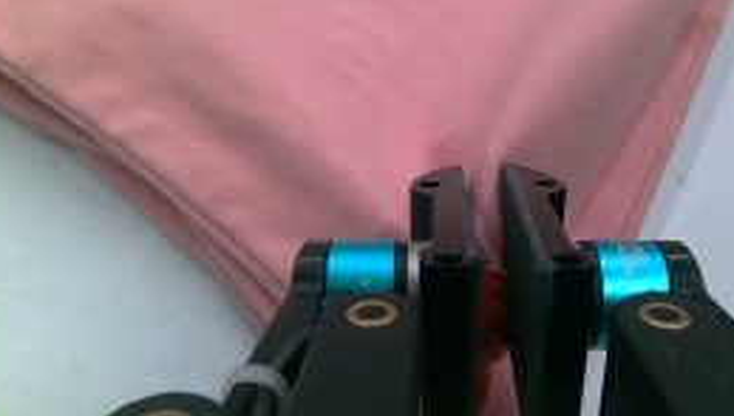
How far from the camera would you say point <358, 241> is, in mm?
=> 89 millimeters
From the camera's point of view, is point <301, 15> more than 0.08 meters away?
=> yes
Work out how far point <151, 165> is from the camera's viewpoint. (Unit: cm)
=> 12.0 centimeters
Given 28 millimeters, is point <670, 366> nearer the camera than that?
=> no
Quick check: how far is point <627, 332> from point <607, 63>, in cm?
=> 10.7 centimeters
